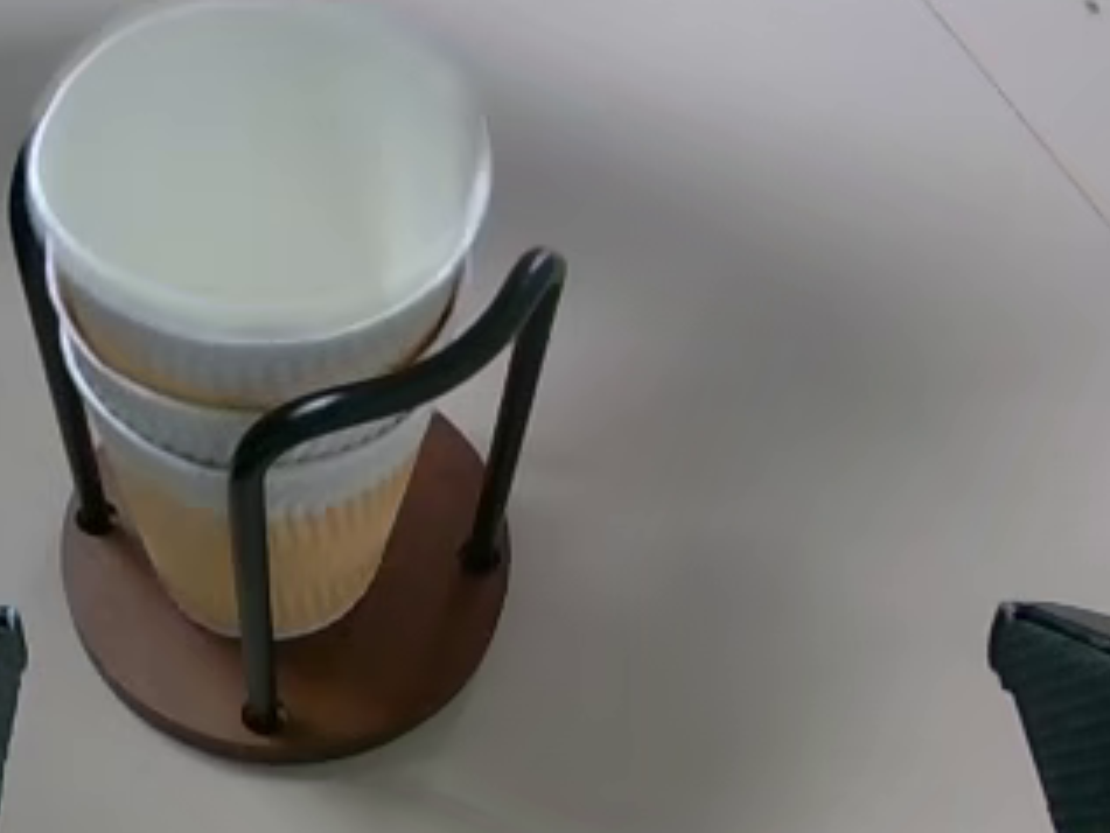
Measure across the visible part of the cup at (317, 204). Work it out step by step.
Actual size ≈ 6.6 cm
Edges: (33, 204), (484, 204)
Size in the image = 484 − 33 = 451 px
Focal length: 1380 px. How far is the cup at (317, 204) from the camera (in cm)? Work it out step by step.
Distance from the camera = focal length × actual size / size in the image = 1380 × 6.6 / 451 = 20.2 cm
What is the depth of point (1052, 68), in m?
0.443
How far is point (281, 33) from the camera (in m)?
0.215
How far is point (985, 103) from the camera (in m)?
0.433
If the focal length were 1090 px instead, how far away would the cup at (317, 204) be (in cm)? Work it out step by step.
Distance from the camera = focal length × actual size / size in the image = 1090 × 6.6 / 451 = 16.0 cm
